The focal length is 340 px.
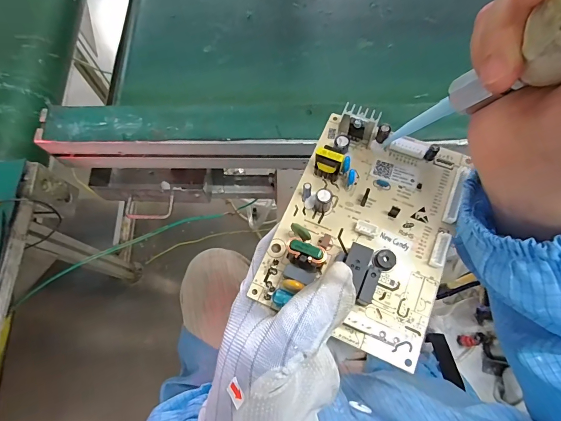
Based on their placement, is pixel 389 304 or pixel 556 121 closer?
pixel 556 121

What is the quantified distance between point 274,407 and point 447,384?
32.1 centimetres

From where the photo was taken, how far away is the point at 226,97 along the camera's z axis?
36.5cm

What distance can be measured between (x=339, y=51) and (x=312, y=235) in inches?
11.07

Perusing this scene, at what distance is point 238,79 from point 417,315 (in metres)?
0.302

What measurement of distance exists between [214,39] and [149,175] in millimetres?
208

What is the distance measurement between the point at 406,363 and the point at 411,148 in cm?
13.1

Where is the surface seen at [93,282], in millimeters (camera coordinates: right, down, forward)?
(-721, 277, 1301)

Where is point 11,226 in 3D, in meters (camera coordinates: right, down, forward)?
(-0.276, 0.016, 0.345)

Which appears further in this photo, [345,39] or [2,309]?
[345,39]

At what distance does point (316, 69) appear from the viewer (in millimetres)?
382

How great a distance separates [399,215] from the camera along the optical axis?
211mm

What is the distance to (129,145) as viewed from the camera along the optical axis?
1.167 ft

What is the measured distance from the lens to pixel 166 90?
1.214 ft

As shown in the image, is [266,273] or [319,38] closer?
[266,273]

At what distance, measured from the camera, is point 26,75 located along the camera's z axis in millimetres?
421

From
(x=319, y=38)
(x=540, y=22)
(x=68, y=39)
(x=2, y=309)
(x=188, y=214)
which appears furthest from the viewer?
(x=188, y=214)

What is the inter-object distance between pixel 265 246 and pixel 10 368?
124.1 centimetres

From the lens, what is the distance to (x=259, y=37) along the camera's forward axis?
15.61 inches

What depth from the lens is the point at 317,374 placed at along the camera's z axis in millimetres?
194

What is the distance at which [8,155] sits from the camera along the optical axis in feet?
1.300

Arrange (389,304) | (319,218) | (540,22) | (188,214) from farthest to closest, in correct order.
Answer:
1. (188,214)
2. (319,218)
3. (389,304)
4. (540,22)

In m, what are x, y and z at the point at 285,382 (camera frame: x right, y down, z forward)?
(0.003, 0.087, 0.169)
